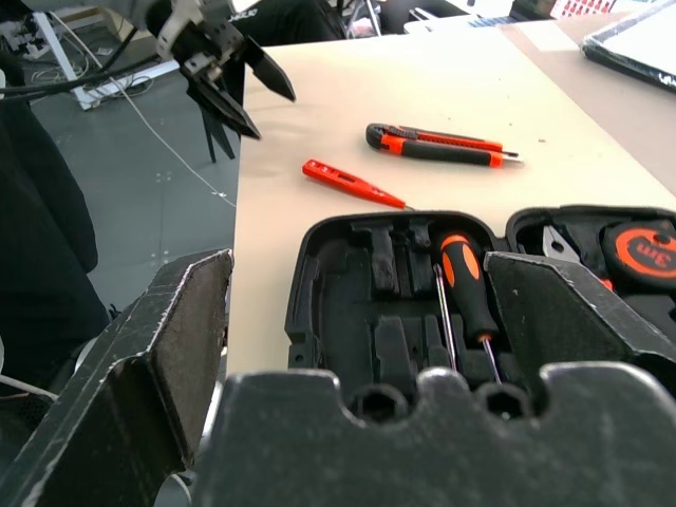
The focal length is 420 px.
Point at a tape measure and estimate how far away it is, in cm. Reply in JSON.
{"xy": [639, 248], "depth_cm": 28.5}
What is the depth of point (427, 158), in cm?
41.8
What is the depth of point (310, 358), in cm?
23.9
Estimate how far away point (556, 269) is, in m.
0.074
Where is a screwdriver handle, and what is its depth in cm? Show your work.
Location: (463, 274)
Edge pixels: (451, 294), (484, 281)
Size in the image = √((484 − 451)² + (294 − 281)²) = 35 px
Actual size ≈ 2.3 cm
Distance from the camera = focal length × actual size / size in the image = 420 × 2.3 / 35 = 27.6 cm
